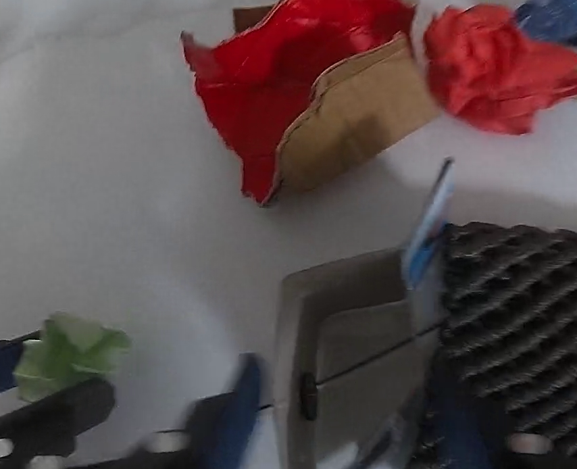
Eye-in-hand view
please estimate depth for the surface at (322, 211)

157 mm, roughly.

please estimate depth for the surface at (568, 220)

134 mm, roughly.

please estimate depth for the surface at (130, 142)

189 mm, roughly.

